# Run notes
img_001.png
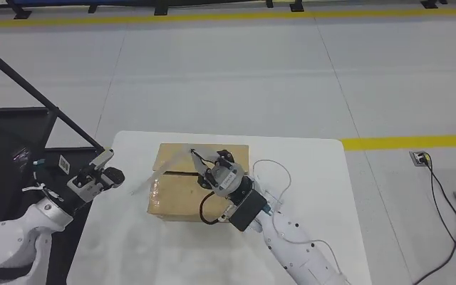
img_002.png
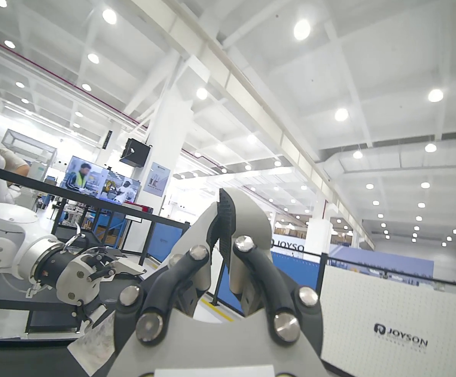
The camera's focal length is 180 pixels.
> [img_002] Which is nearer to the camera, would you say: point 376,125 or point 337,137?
point 376,125
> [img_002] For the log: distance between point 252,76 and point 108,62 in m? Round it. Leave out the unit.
2.9
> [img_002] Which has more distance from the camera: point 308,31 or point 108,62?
point 108,62
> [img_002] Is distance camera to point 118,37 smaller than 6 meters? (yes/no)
yes
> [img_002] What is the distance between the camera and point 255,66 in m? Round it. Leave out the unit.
3.1
